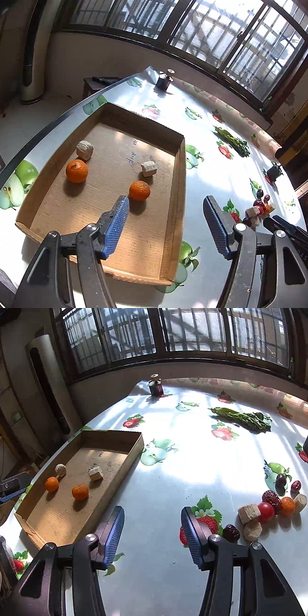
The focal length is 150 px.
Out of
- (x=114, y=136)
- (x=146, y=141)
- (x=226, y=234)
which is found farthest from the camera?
(x=146, y=141)

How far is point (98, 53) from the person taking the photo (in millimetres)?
1128

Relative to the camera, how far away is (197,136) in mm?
435

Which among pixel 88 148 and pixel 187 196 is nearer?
pixel 88 148

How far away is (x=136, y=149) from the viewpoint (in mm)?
297

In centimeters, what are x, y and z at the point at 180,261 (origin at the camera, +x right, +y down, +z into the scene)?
(3.7, 16.3, 17.5)

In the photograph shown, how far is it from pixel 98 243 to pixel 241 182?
414 millimetres

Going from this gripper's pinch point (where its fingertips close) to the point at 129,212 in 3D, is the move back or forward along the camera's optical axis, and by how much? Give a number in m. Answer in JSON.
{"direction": "forward", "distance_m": 0.074}

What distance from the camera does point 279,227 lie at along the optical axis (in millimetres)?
123

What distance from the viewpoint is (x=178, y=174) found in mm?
273

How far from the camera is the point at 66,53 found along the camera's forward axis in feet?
3.704

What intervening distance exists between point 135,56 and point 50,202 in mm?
1348

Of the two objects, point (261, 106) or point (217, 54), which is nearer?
point (217, 54)

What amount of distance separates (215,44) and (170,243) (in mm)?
1512

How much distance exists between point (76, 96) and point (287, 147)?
8.159 ft

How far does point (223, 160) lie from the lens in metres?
0.406

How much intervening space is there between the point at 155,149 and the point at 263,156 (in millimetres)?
628

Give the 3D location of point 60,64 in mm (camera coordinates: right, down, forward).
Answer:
(-1126, -1060, 1215)

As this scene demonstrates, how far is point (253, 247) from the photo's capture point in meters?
0.050

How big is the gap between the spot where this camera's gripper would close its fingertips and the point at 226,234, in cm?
6.9

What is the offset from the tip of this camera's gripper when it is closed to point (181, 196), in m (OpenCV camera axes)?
(0.033, 0.029, 0.093)

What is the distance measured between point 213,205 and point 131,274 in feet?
0.483

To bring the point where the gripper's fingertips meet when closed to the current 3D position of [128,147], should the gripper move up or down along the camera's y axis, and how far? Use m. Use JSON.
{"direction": "up", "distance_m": 0.053}

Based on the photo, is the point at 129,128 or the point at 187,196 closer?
the point at 187,196

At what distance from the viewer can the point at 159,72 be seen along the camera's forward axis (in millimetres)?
659

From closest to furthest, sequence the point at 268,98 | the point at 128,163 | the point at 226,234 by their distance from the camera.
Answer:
the point at 226,234
the point at 128,163
the point at 268,98

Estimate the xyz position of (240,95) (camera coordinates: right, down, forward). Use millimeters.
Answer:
(793, -556, 1115)
